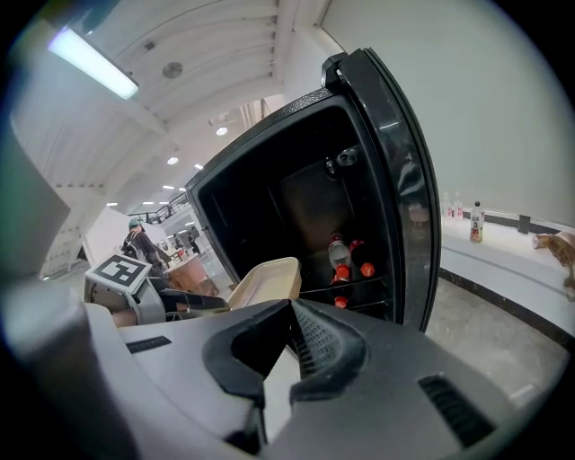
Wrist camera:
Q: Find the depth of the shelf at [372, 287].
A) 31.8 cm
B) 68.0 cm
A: A)
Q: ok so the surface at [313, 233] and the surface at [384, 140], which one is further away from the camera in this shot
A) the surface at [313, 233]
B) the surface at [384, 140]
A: A)
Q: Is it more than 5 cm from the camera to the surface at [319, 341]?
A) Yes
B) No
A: A)
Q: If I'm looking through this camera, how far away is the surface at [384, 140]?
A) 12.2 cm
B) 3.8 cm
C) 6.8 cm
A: A)
